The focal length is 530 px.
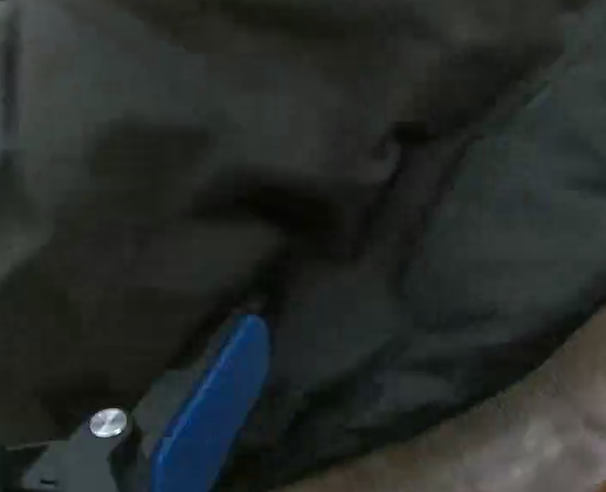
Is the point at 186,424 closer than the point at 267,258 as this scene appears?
Yes

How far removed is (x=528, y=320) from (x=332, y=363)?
47mm

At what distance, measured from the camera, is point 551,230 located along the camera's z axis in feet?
0.390

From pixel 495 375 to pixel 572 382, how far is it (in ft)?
0.104

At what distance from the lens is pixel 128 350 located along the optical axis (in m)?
0.122

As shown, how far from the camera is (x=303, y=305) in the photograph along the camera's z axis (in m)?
0.131

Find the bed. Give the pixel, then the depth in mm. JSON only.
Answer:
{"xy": [455, 482], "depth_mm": 129}

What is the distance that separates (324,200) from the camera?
12.5 centimetres

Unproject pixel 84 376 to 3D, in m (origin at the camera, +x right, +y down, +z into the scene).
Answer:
(-0.055, 0.032, 0.120)

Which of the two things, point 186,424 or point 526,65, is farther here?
point 526,65

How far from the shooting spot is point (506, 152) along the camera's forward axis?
0.428 ft

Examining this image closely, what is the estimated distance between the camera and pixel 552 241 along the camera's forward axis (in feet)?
0.386

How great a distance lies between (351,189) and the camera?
0.126m

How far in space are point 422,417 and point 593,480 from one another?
2.28 inches

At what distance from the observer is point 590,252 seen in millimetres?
114

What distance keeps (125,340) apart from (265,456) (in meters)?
0.043

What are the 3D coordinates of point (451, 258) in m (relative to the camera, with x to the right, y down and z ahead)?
(0.036, 0.003, 0.127)
